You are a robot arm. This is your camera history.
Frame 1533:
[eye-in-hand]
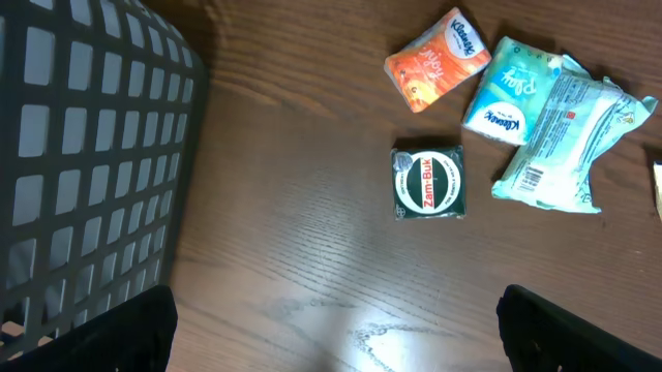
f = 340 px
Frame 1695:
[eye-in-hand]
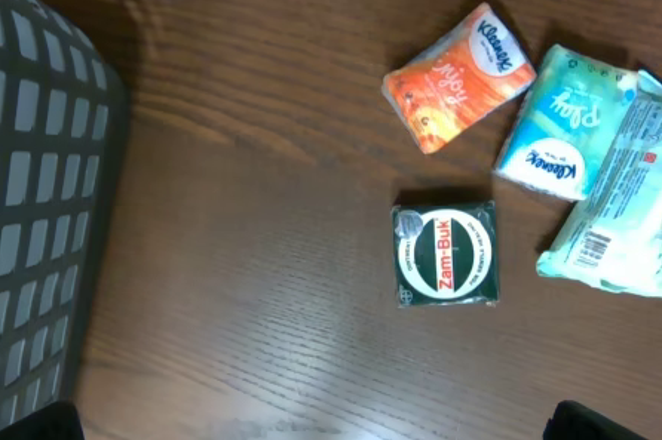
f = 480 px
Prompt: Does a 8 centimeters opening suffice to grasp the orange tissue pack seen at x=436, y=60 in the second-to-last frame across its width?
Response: Yes

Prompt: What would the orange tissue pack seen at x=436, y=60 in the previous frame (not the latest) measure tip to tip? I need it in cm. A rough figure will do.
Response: 8 centimeters

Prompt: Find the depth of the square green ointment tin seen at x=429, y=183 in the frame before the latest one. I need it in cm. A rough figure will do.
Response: 29 centimeters

